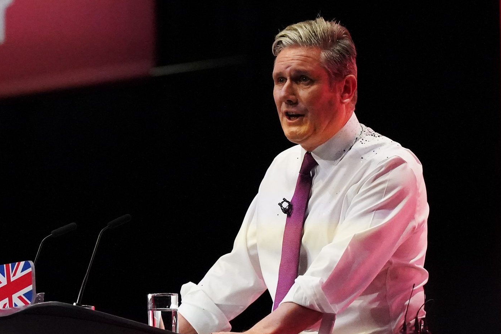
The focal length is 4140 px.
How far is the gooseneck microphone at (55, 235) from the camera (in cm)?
869.9
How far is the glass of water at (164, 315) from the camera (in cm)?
843.7
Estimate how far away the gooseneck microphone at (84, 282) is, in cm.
880.0
